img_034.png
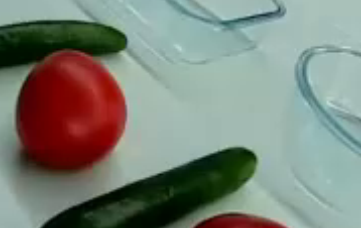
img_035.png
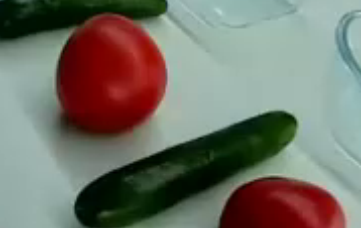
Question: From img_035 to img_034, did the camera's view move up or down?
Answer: up

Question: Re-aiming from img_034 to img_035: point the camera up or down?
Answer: down

